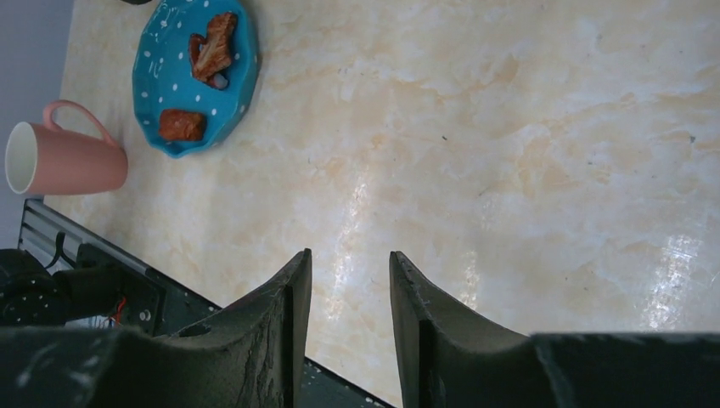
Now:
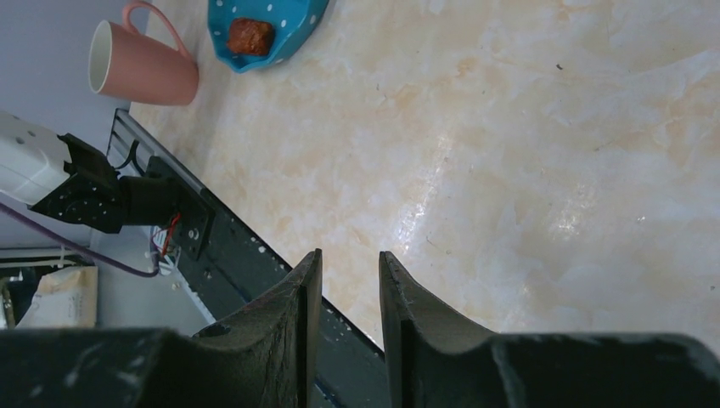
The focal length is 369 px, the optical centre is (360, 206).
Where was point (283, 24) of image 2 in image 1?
[213, 112]
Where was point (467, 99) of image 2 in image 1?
[383, 165]
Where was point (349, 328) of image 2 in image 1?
[319, 370]
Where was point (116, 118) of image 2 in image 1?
[27, 209]
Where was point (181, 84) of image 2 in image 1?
[111, 171]
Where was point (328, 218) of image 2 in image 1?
hidden
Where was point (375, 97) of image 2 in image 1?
[308, 169]
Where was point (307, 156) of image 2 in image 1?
[254, 225]
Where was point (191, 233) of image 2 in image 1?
[142, 315]
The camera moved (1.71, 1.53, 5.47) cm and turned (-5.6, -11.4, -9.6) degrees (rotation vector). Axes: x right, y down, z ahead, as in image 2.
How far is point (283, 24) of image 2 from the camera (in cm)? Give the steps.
Match in image 1: (213, 112)
Lens distortion: small
Corrected for the turn = (213, 112) rotated by (5.6, 11.4, 9.6) degrees = (309, 62)
Parallax in y = 62 - 24 = 38 px
Pixels from centre = 62 - 206 = -144 px
Depth = (focal length * move down - pixels from centre * move ahead) / parallax = (369 * 1.53 - (-144) * 5.47) / 38 = (564.57 - (-787.68)) / 38 = 1352.25 / 38 = 35.6 cm
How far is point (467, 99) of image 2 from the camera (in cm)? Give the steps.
Match in image 1: (383, 165)
Lens distortion: small
Corrected for the turn = (383, 165) rotated by (5.6, 11.4, 9.6) degrees = (469, 137)
Parallax in y = 137 - 99 = 38 px
Pixels from centre = 137 - 206 = -69 px
Depth = (focal length * move down - pixels from centre * move ahead) / parallax = (369 * 1.53 - (-69) * 5.47) / 38 = (564.57 - (-377.43)) / 38 = 942 / 38 = 24.8 cm
